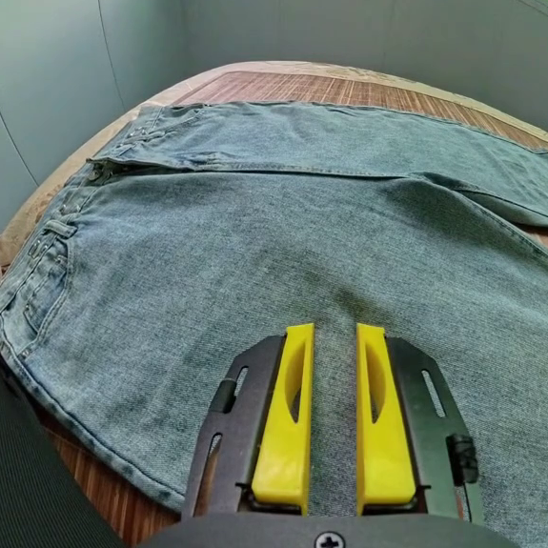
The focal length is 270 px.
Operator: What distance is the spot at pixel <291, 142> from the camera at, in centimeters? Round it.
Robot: 34
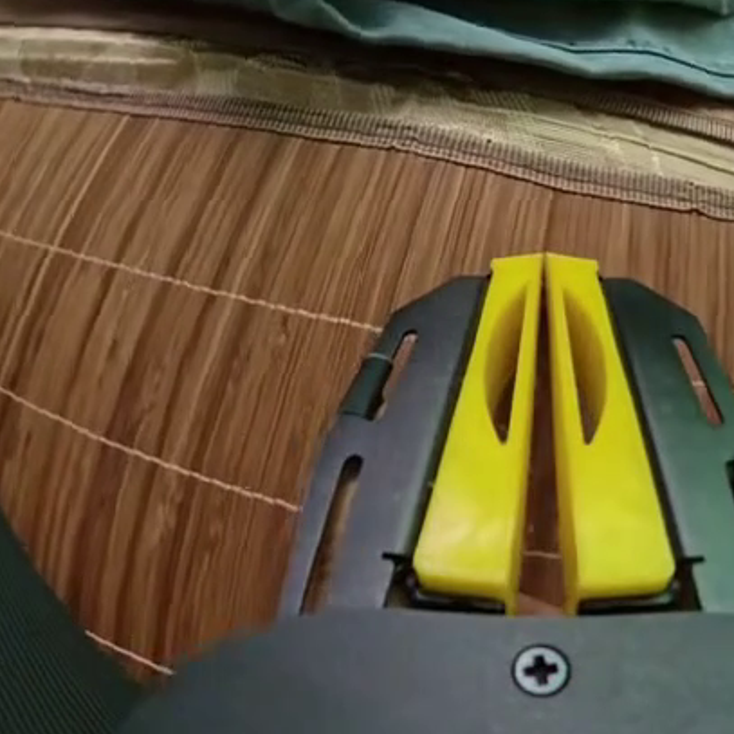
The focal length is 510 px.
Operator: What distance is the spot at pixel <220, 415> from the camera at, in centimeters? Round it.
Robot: 18
